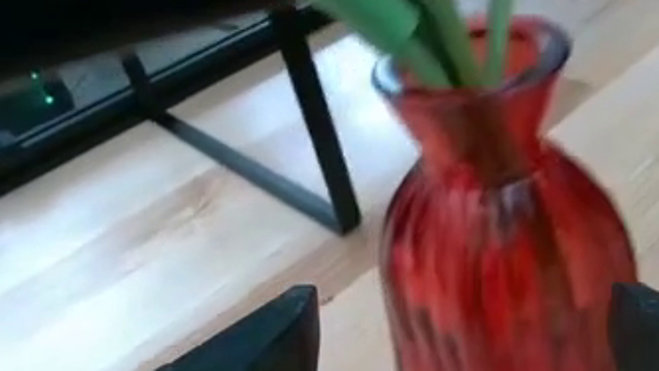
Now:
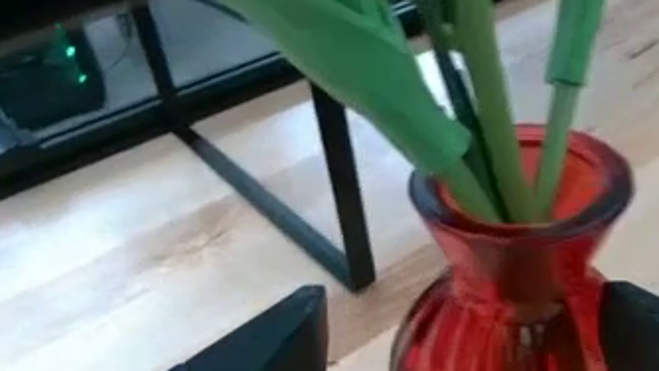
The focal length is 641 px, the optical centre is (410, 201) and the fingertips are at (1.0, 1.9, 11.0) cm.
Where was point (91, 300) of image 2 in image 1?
[87, 282]
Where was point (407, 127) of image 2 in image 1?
[364, 4]
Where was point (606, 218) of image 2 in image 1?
[552, 74]
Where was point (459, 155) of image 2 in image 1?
[410, 31]
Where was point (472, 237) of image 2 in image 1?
[435, 105]
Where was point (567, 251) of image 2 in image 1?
[522, 109]
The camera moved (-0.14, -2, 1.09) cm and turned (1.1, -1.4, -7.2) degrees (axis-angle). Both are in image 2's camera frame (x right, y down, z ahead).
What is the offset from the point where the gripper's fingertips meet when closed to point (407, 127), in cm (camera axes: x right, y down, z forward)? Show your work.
Same point in image 1: (364, 4)
Lens distortion: small
With the camera's turn undone = (364, 4) rotated by (-1.1, 1.4, 7.2) degrees = (404, 14)
Parallax in y = 14 - 127 = -113 px
Pixels from centre = 14 - 201 = -187 px
Depth = (focal length × move down - pixels from centre × move ahead) / parallax = (641 × (-2) - (-187) × 1.09) / (-113) = (-1282 - (-203.83)) / (-113) = -1078.17 / (-113) = 9.5 cm
Right of the camera = (x - centre x) × depth / focal length = (407 - 410) × 9.5 / 641 = 0.0 cm
Down from the camera = (y - centre y) × depth / focal length = (127 - 201) × 9.5 / 641 = -1.1 cm
Offset = (right, down, depth) - fingertips = (0.0, -1.1, 9.5) - (1.0, 1.9, 11.0) = (-1.0, -3.0, -1.5) cm
Between the fingers? no
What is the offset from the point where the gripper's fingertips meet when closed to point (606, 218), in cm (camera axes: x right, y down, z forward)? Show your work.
Same point in image 1: (552, 74)
Lens distortion: small
With the camera's turn undone = (552, 74) rotated by (-1.1, 1.4, 7.2) degrees = (582, 106)
Parallax in y = 106 - 218 = -112 px
Pixels from centre = 106 - 201 = -95 px
Depth = (focal length × move down - pixels from centre × move ahead) / parallax = (641 × (-2) - (-95) × 1.09) / (-112) = (-1282 - (-103.55)) / (-112) = -1178.45 / (-112) = 10.5 cm
Right of the camera = (x - centre x) × depth / focal length = (606 - 410) × 10.5 / 641 = 3.2 cm
Down from the camera = (y - centre y) × depth / focal length = (218 - 201) × 10.5 / 641 = 0.3 cm
Offset = (right, down, depth) - fingertips = (3.2, 0.3, 10.5) - (1.0, 1.9, 11.0) = (2.2, -1.6, -0.5) cm
Between the fingers? maybe
